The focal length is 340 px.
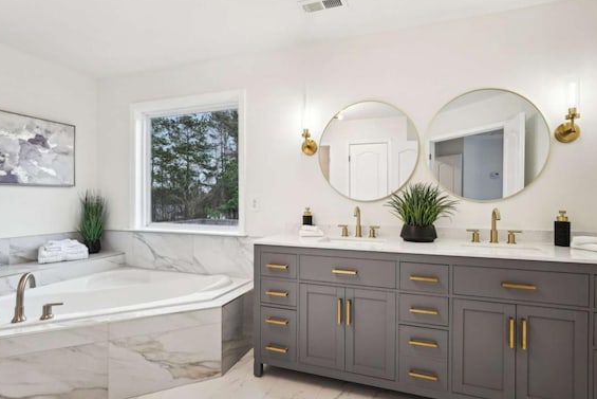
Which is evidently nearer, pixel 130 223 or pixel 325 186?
pixel 325 186

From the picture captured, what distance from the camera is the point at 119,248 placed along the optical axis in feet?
11.6

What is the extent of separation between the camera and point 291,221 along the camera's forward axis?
2799 mm

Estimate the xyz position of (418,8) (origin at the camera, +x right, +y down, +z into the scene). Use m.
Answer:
(0.79, -1.25, 2.21)

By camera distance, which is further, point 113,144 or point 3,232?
point 113,144

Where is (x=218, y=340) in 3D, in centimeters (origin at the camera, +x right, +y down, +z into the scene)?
(-53, 93, 229)

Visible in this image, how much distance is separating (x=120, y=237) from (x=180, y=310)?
5.52 ft

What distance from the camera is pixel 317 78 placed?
2721 millimetres

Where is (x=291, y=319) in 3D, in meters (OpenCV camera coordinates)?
(-0.05, 0.76, 2.18)

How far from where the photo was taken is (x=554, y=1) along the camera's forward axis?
208 cm

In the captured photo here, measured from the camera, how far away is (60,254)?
3.05 metres

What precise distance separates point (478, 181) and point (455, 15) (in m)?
1.13

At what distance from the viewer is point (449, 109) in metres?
2.33

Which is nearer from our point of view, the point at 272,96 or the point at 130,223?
the point at 272,96

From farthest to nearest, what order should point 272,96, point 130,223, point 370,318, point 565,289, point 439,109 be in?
point 130,223 > point 272,96 > point 439,109 > point 370,318 > point 565,289

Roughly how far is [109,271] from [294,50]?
103 inches

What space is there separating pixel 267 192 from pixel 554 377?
219 centimetres

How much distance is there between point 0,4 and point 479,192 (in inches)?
133

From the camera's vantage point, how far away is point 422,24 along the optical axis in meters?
2.40

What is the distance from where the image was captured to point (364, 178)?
2561 millimetres

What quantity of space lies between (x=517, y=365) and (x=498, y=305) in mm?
308

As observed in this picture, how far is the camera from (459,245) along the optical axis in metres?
2.08

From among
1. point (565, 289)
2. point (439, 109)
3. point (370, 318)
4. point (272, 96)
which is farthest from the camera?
point (272, 96)
